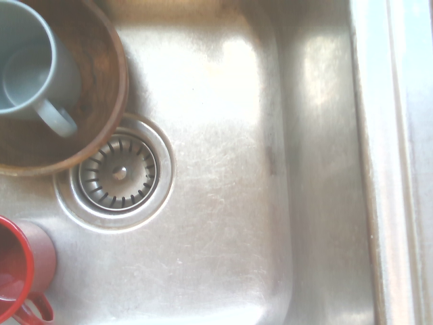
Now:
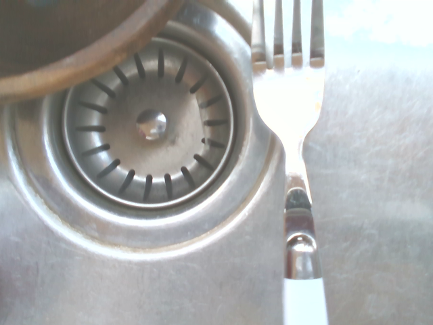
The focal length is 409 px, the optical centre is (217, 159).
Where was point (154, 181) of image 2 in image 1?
[126, 199]
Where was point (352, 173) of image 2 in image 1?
[208, 176]
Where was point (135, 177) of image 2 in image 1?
[117, 199]
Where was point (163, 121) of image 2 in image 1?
[124, 170]
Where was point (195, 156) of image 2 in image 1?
[143, 183]
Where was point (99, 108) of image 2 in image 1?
[94, 170]
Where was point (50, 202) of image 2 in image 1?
[78, 213]
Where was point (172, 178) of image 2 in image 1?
[134, 195]
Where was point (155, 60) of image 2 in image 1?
[118, 143]
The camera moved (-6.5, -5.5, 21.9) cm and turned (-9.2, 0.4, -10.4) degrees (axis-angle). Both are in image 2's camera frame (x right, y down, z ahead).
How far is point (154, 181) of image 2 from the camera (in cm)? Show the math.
Same point in image 1: (126, 199)
Lens distortion: small
With the camera's turn undone = (126, 199) rotated by (9.2, -0.4, 10.4) degrees = (123, 116)
Disparity in y = 116 - 181 = -65 px
Pixels from centre = 116 - 159 = -43 px
Depth = (focal length · move down - pixels from centre · move ahead) / disparity = (409 · (-5.5) - (-43) · 21.9) / (-65) = (-2249.5 - (-941.7)) / (-65) = -1307.8 / (-65) = 20.1 cm
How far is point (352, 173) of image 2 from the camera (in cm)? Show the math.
Same point in image 1: (208, 176)
Lens distortion: small
With the camera's turn undone = (208, 176) rotated by (9.2, -0.4, 10.4) degrees = (208, 108)
Disparity in x = 208 - 352 = -144 px
Pixels from centre = 208 - 217 = -9 px
Depth = (focal length · move right - pixels from centre · move ahead) / disparity = (409 · (-6.5) - (-9) · 21.9) / (-144) = (-2658.5 - (-197.1)) / (-144) = -2461.4 / (-144) = 17.1 cm
